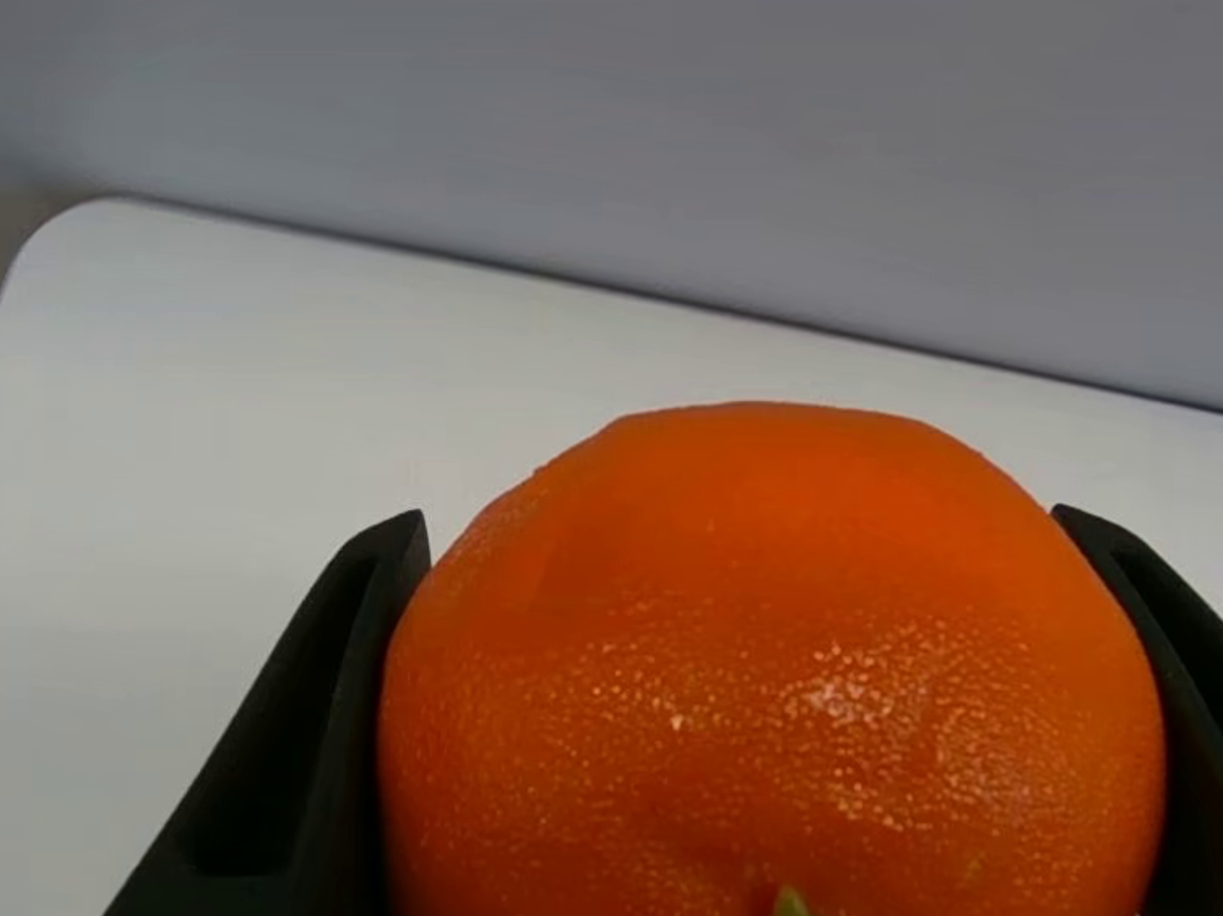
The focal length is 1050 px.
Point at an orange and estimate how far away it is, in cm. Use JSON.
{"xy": [773, 757], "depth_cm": 7.0}
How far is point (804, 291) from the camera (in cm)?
28.6
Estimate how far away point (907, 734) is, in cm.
7.1
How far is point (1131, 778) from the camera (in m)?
0.080
